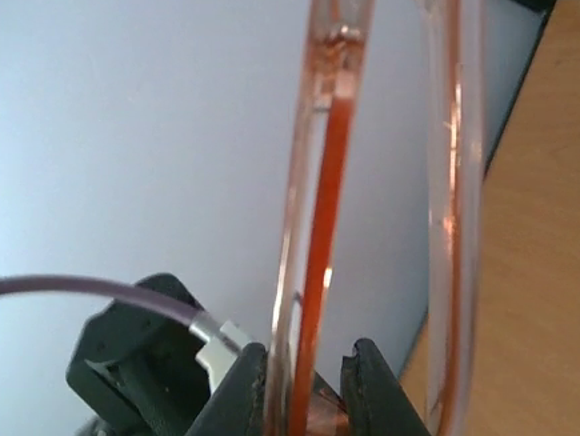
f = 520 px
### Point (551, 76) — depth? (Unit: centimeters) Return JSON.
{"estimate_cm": 61.7}

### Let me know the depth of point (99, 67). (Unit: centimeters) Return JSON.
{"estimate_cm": 62.7}

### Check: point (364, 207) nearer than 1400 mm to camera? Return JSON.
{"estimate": true}

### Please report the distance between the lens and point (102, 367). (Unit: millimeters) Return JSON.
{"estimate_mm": 247}

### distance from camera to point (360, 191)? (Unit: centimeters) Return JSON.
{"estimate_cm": 73.4}

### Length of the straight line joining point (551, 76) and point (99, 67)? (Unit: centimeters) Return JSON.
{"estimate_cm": 55.2}

